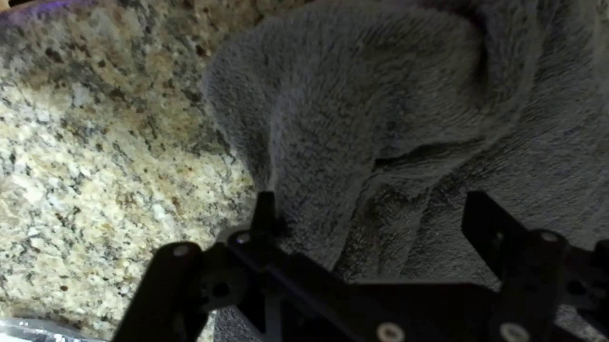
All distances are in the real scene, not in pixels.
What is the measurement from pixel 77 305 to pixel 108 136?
0.456 ft

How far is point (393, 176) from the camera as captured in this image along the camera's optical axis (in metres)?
0.179

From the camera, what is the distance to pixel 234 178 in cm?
22.5

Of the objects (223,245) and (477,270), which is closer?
(223,245)

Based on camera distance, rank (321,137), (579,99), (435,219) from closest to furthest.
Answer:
(321,137), (579,99), (435,219)

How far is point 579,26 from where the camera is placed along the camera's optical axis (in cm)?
16.5

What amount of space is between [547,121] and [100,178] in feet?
0.869

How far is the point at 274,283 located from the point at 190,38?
0.156 m

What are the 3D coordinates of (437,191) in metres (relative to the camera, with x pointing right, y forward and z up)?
(0.080, 0.213, -0.012)

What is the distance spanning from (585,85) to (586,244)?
0.111 m

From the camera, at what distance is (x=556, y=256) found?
0.104m

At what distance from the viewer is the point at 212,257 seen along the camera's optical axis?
4.45 inches

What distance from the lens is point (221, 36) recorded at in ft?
0.636

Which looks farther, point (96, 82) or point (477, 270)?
point (477, 270)

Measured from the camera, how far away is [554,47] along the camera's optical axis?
0.560 feet

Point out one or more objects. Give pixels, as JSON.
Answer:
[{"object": "towel", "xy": [328, 109]}]

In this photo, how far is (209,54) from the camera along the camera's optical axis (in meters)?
0.197

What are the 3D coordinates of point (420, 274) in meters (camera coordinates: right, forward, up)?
(0.076, 0.233, -0.069)
